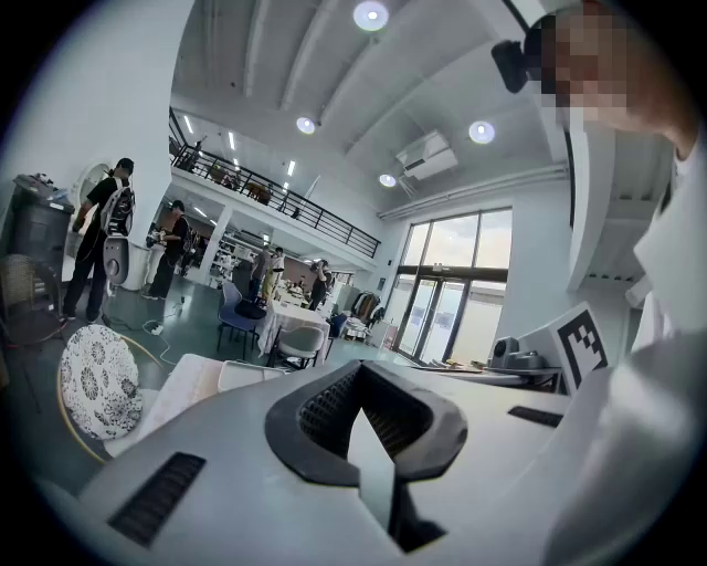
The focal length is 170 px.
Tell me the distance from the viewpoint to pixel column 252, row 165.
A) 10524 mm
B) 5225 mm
B
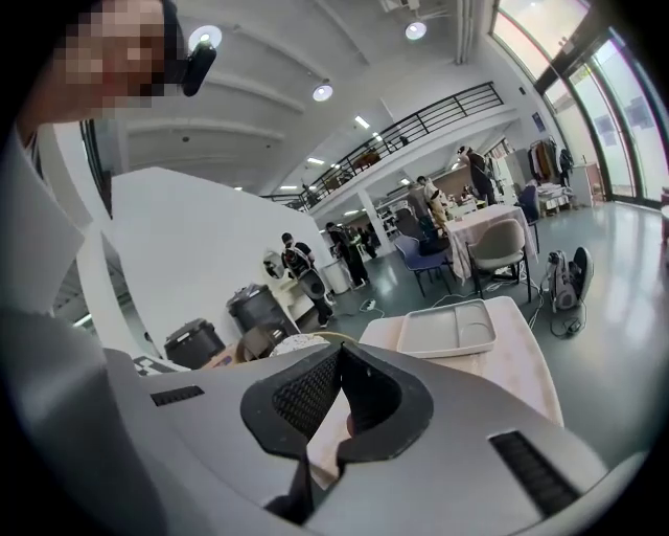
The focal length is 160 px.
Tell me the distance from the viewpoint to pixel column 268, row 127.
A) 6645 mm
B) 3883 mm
B
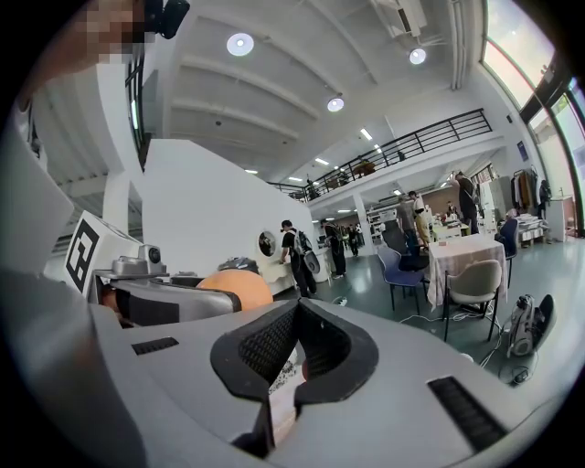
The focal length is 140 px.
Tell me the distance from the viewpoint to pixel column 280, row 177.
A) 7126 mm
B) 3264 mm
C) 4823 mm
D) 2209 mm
A
